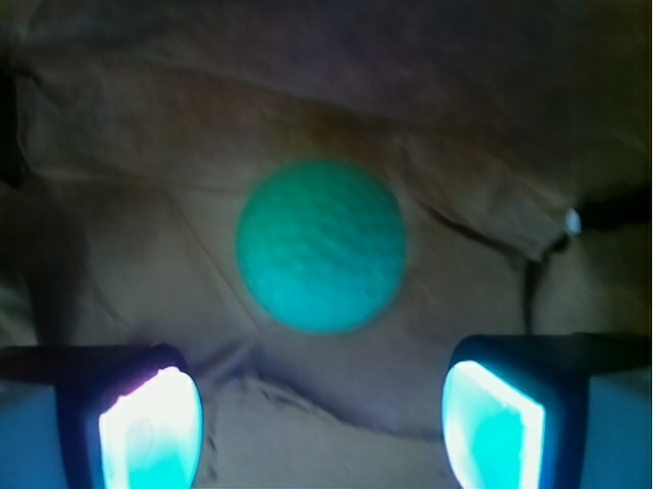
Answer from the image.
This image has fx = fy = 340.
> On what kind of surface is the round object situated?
A creased, brownish, paper-like surface
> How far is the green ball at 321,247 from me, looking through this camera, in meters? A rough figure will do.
Around 0.06 m.
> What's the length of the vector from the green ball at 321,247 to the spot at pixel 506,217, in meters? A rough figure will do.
~0.05 m
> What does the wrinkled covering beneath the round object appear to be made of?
It appears to be made of brown paper or a similar thin, creased sheet material.
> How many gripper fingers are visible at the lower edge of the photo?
Two gripper fingers are visible.
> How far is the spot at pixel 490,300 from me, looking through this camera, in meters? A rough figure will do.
Somewhere near 0.09 m.
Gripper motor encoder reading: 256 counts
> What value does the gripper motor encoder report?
256 counts
